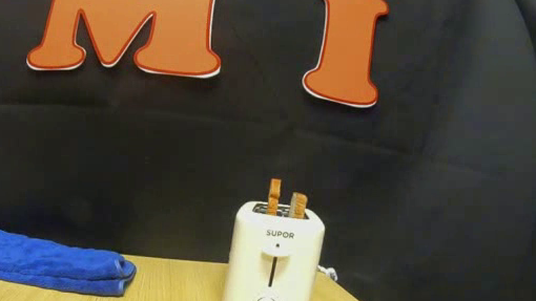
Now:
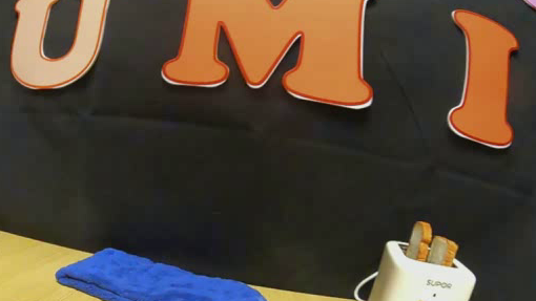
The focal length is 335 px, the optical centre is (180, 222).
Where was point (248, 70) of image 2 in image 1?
[102, 51]
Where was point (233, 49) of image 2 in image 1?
[90, 33]
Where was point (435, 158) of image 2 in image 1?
[292, 120]
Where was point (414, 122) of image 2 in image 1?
[267, 87]
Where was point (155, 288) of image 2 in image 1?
[24, 259]
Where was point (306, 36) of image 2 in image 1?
[158, 15]
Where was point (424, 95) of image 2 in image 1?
[277, 61]
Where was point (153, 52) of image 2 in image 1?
[22, 42]
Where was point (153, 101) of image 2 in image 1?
[23, 87]
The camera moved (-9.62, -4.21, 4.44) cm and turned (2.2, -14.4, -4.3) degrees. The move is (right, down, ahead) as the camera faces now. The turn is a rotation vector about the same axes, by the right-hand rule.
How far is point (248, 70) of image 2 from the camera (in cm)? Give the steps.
In image 1: (102, 51)
Lens distortion: too large to triangulate
Estimated depth ≈ 52.1 cm
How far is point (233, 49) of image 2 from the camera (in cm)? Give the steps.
In image 1: (90, 33)
Lens distortion: too large to triangulate
Estimated depth ≈ 51.4 cm
